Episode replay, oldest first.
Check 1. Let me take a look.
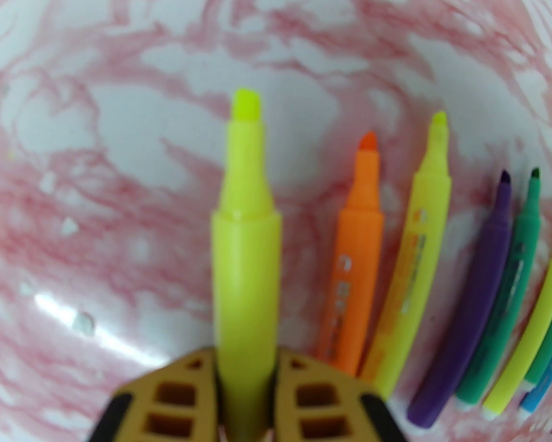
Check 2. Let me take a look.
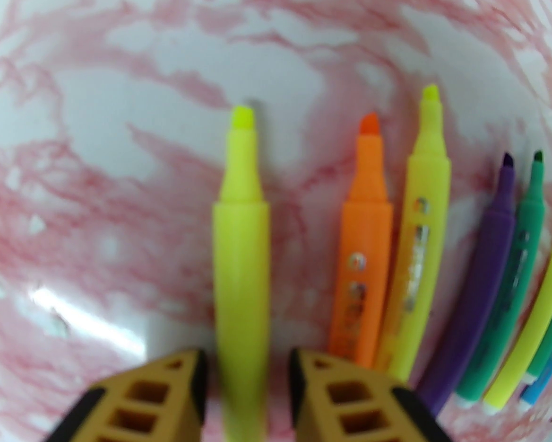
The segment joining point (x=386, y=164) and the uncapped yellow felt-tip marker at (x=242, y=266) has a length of 2 inches.
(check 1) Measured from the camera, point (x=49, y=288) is 4 inches away.
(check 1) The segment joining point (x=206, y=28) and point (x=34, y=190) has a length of 4 inches.
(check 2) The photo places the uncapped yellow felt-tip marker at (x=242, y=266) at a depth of 3 inches.
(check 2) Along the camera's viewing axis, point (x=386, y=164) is 4 inches out.
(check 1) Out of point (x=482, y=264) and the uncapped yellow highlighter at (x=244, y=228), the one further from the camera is point (x=482, y=264).
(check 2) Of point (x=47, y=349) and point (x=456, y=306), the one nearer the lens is point (x=47, y=349).
